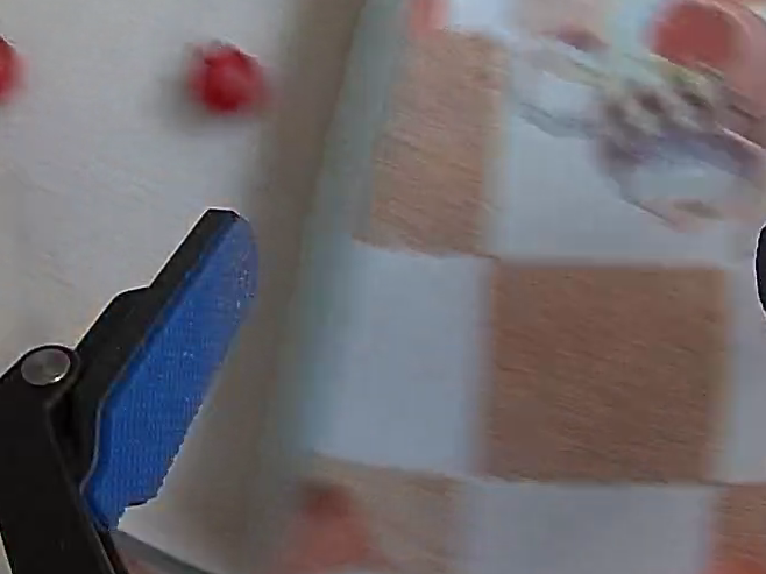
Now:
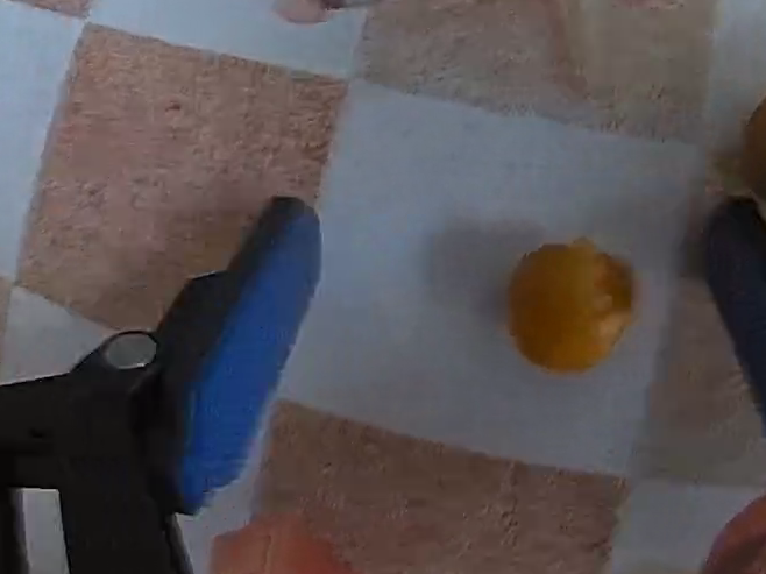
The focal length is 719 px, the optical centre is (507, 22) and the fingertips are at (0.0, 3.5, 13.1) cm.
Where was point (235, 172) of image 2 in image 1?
[662, 349]
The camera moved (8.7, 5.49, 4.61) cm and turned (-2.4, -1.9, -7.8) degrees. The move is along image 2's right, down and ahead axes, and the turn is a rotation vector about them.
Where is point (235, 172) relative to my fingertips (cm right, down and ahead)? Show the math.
Match in image 1: (662, 349)
Lens distortion: too large to triangulate
Depth ≈ 12.9 cm
Right of the camera ≈ -5.2 cm
Down from the camera ≈ 2.9 cm
From the fingertips = (right, down, depth) - fingertips = (-5.2, 2.9, 12.9) - (0.0, 3.5, 13.1) = (-5.2, -0.6, -0.2) cm
Is that point where the fingertips would close? no
